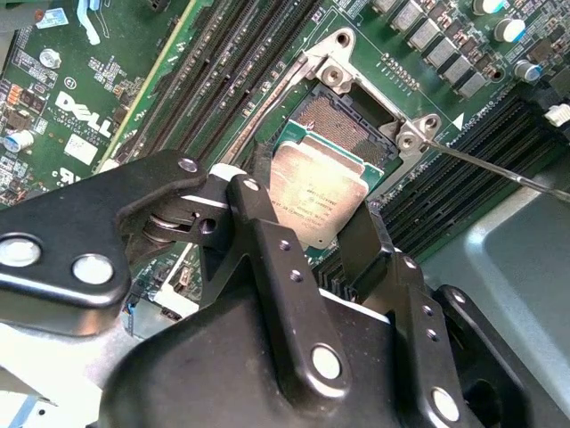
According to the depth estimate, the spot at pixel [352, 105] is 16 cm from the camera.
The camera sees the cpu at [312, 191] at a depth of 14 cm.
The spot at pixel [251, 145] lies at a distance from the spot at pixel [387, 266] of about 9 cm.
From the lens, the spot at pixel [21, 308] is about 6 cm away.
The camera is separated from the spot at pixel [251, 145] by 17 cm.
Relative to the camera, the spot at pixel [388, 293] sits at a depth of 10 cm.
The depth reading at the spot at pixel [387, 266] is 11 cm.
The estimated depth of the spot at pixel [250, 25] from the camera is 14 cm.
